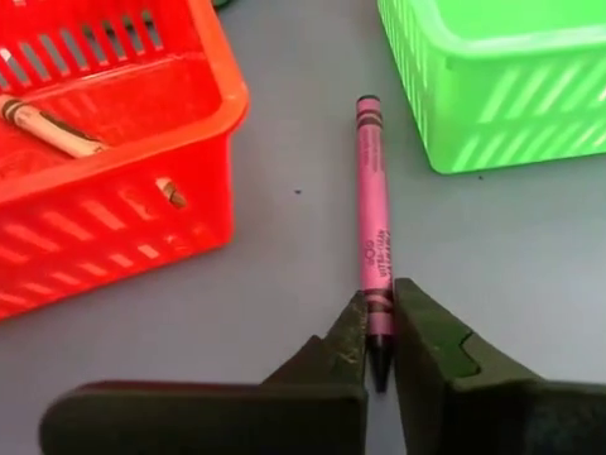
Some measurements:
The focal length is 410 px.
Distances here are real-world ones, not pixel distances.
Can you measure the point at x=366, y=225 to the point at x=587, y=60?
6.1 cm

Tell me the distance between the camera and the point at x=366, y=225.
10.8 cm

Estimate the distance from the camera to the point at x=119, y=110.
14.3 cm

